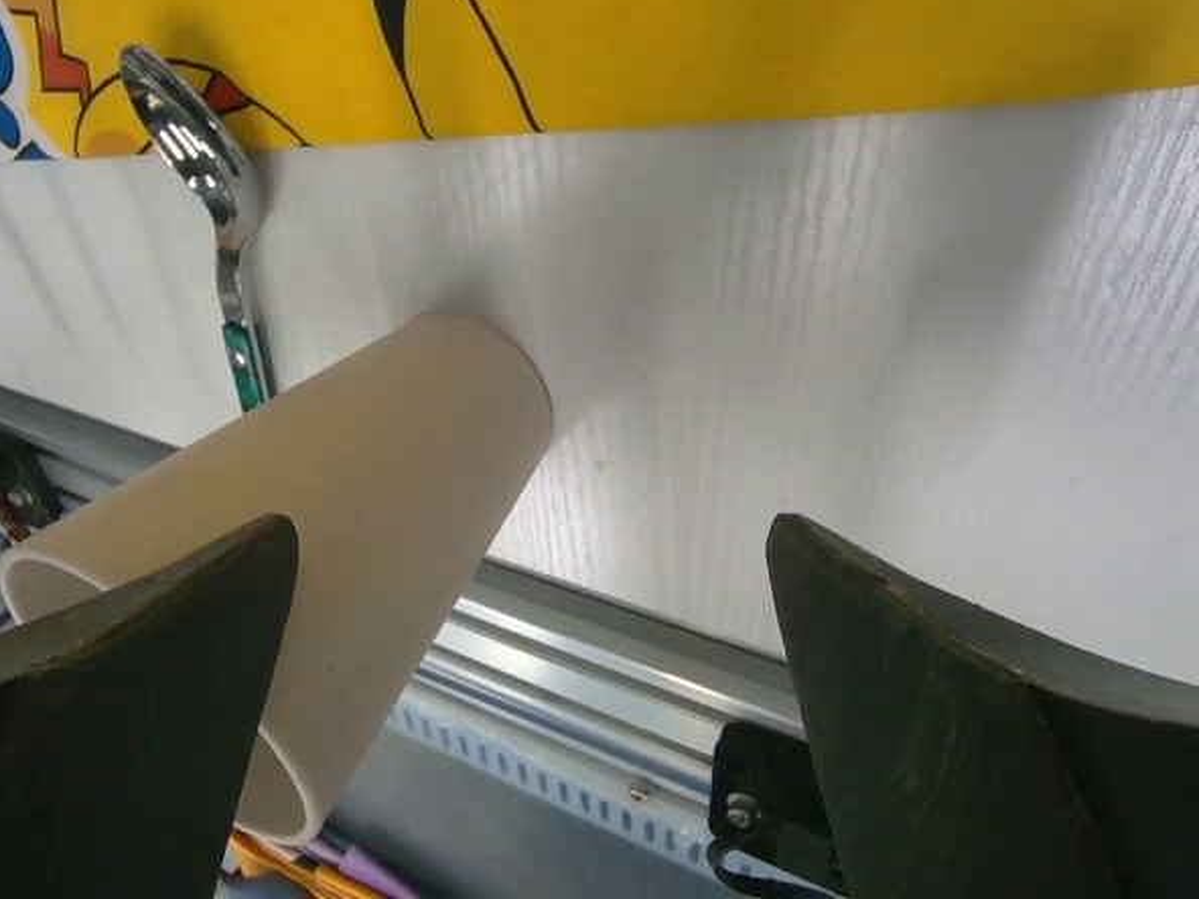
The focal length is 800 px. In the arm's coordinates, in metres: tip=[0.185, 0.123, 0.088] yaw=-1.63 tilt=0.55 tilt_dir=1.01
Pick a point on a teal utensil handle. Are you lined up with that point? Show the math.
Teal utensil handle: pixel (240, 350)
Going straight down, the gripper lands at: (676, 342)
Error right in the picture ≈ -0.158 m
Error up in the picture ≈ -0.043 m
Picture right, in the arm's axes = (cos(yaw), sin(yaw)) = (cos(-1.63), sin(-1.63)) = (-0.059, -0.998)
Picture up, in the arm's axes = (-sin(yaw), cos(yaw)) = (0.998, -0.059)
Move = error right × picture right + error up × picture up = -0.158 × (-0.059, -0.998) + (-0.043) × (0.998, -0.059) = (-0.034, 0.160) m
Goal = tip + move = (0.185, 0.123) + (-0.034, 0.160) = (0.151, 0.283) m
Distance to move = √((-0.034)² + 0.160²) = 0.164 m
Lined up (within 0.02 m)? 0.164 ≥ 0.02, so no
